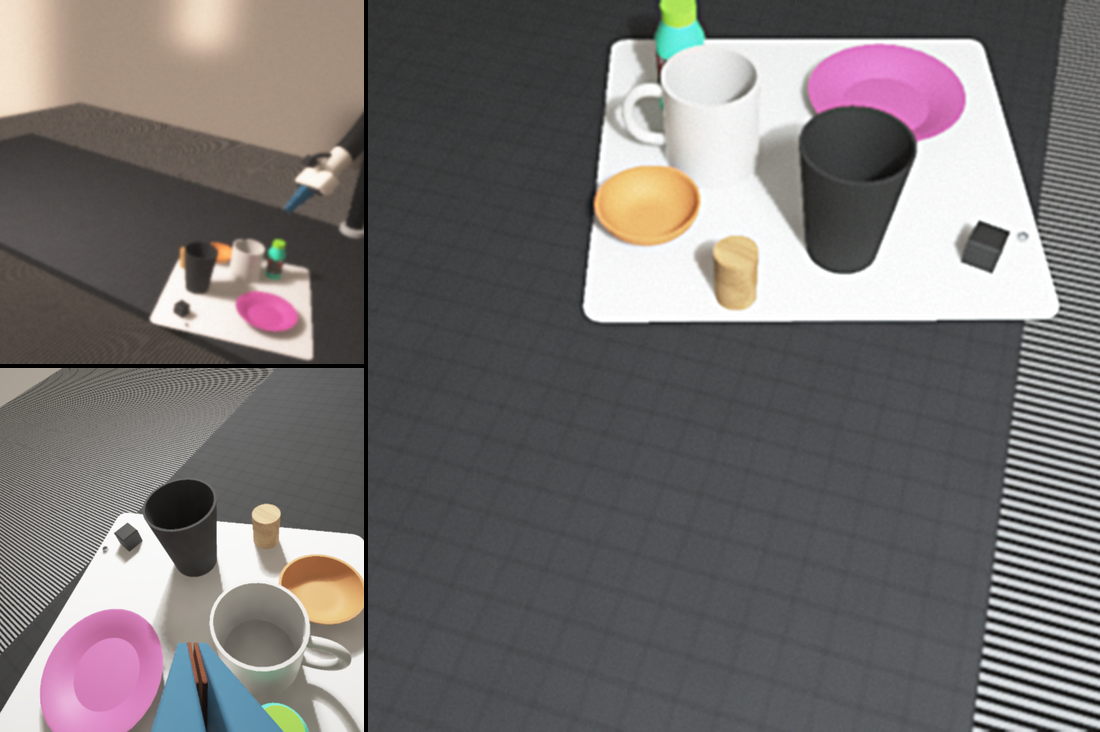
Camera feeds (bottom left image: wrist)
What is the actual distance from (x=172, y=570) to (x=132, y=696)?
17.0 cm

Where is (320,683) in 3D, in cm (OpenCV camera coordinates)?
(13.7, 13.2, 28.8)

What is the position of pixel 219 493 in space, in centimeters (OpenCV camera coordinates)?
(6.4, -9.6, 49.1)

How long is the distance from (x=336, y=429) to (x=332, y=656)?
16.49 inches

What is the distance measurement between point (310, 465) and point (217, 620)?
342 mm

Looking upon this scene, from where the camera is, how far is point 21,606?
1.66 metres

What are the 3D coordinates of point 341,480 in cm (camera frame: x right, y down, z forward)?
(24.6, -10.7, 44.7)

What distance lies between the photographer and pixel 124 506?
2.01 metres

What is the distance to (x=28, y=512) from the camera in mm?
2229

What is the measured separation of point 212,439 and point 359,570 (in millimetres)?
385

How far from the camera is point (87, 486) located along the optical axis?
2.26m

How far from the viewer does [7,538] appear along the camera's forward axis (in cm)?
208.2

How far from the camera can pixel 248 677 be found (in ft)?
0.81

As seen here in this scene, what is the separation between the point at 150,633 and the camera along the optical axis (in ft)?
1.11

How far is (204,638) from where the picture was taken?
0.34 m

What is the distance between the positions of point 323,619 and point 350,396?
498 mm

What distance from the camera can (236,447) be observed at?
559 mm
